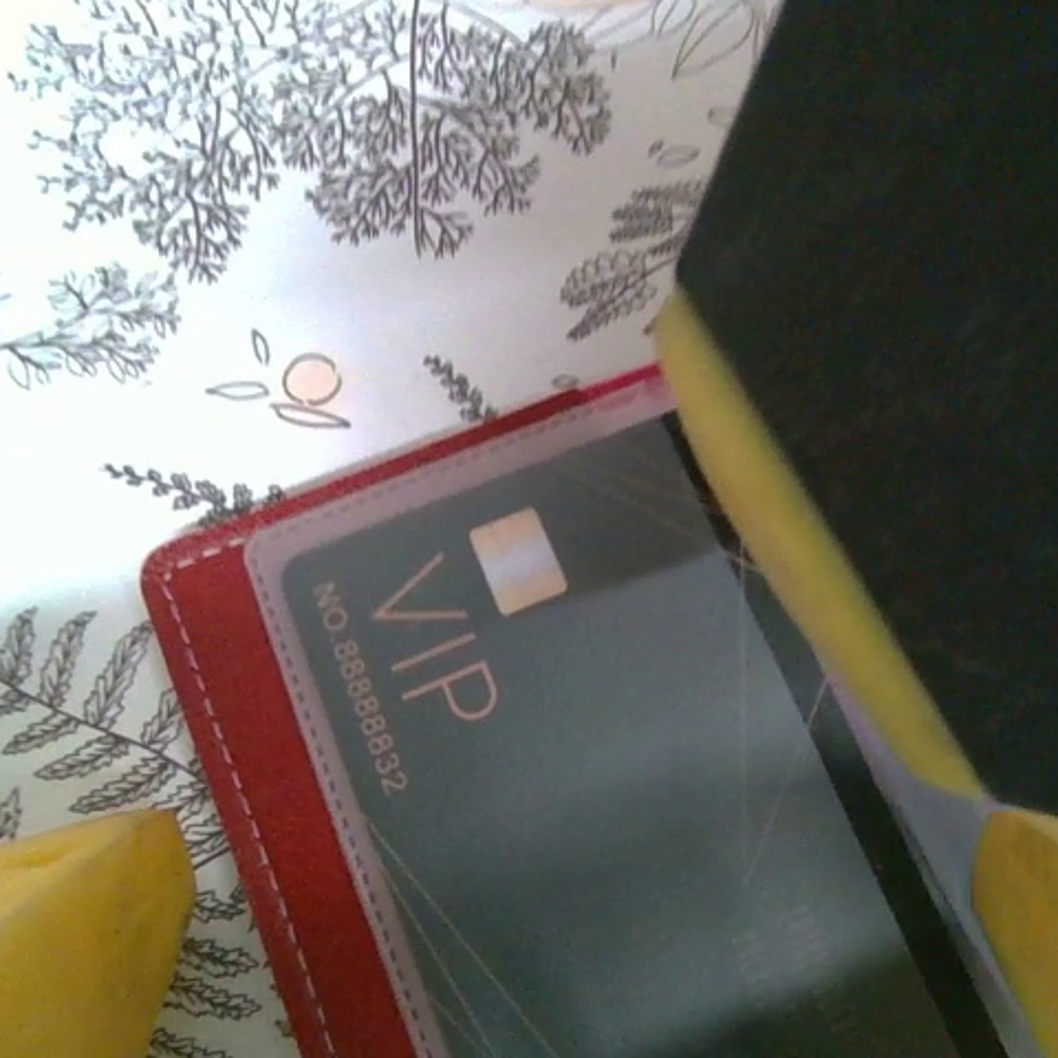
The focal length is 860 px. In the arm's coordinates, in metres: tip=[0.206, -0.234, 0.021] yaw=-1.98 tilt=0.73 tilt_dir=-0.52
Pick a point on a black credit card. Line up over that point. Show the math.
Black credit card: at (547, 750)
Where the gripper would land: (613, 843)
Error right in the picture ≈ -0.008 m
Error up in the picture ≈ 0.010 m
Picture right, in the arm's axes = (cos(yaw), sin(yaw)) = (cos(-1.98), sin(-1.98)) = (-0.398, -0.917)
Picture up, in the arm's axes = (-sin(yaw), cos(yaw)) = (0.917, -0.398)
Move = error right · picture right + error up · picture up = -0.008 · (-0.398, -0.917) + 0.010 · (0.917, -0.398) = (0.012, 0.003) m
Goal = tip + move = (0.206, -0.234) + (0.012, 0.003) = (0.218, -0.231) m
Length of the move = √(0.012² + 0.003²) = 0.012 m
Already lined up (within 0.02 m)? 0.012 < 0.02, so yes
